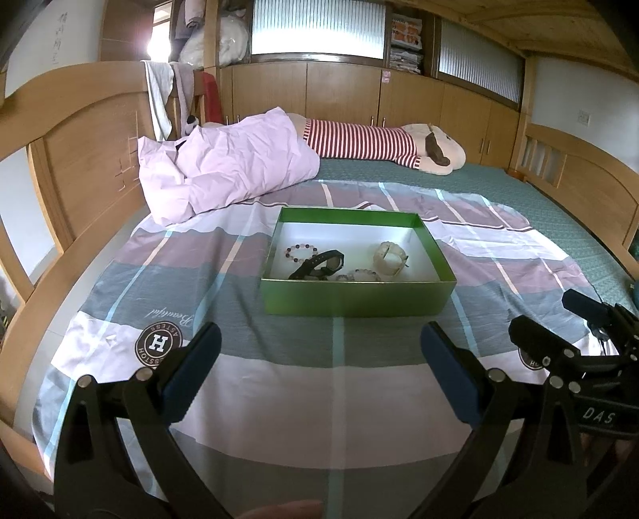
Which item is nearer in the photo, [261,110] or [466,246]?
[466,246]

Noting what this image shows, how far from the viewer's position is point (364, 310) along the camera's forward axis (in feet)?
1.109

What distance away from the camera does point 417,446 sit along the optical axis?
0.628 ft

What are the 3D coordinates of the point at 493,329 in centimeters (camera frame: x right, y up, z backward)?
(28.6, -12.6, -31.7)

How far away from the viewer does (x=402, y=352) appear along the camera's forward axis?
29.9 centimetres

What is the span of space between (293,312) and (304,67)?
46.41 inches

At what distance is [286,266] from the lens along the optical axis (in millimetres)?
425

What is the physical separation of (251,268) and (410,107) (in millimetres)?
1222

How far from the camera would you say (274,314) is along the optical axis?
0.344 meters

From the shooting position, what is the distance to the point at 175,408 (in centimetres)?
6.1

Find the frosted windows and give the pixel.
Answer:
[317, 26]

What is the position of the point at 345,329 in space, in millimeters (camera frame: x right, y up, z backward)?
(35, -105, -330)

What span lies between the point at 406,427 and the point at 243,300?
0.290 metres

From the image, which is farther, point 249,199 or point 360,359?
point 249,199

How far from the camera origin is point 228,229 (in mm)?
518

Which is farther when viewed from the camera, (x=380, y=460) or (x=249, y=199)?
(x=249, y=199)

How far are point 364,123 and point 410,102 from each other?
29.1 cm

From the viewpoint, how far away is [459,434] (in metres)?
0.194
